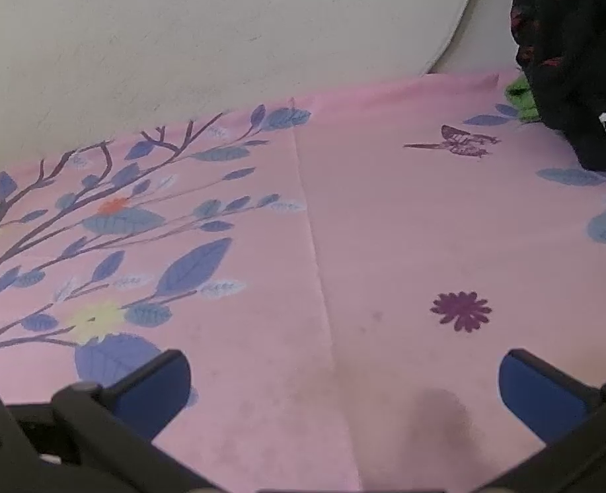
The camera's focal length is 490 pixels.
[INFO] the spot at (436, 483) depth from viewpoint (millimetres): 158
[INFO] the spot at (361, 473) depth from viewpoint (millimetres): 167
[INFO] the spot at (425, 64) depth from viewpoint (millimetres): 497
[INFO] the spot at (14, 358) depth from viewpoint (millimetres): 235
